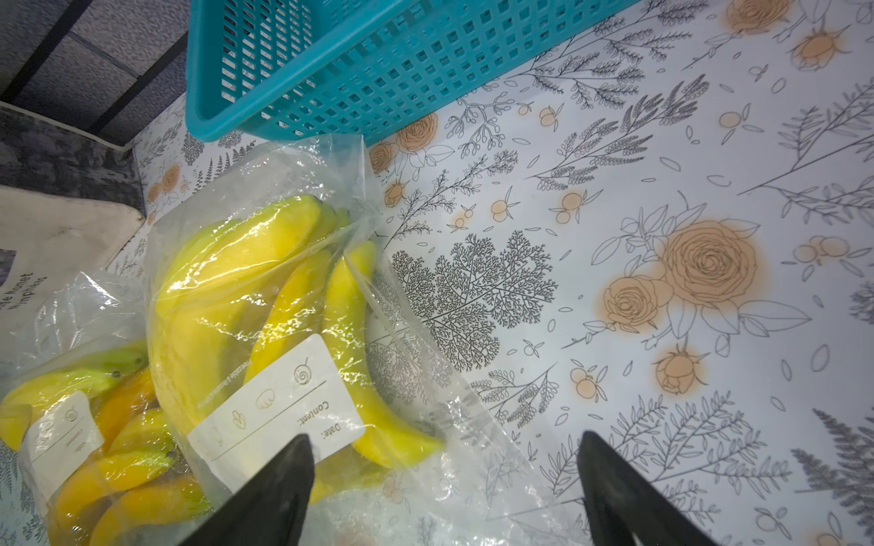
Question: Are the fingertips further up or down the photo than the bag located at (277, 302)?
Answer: Down.

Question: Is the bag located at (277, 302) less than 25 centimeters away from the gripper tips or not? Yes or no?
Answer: Yes

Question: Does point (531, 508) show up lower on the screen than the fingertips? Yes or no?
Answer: Yes.

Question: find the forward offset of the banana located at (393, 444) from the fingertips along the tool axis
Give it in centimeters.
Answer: About 5.9 centimeters.

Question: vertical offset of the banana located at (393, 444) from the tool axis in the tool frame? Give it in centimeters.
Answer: 7.9 centimeters down.

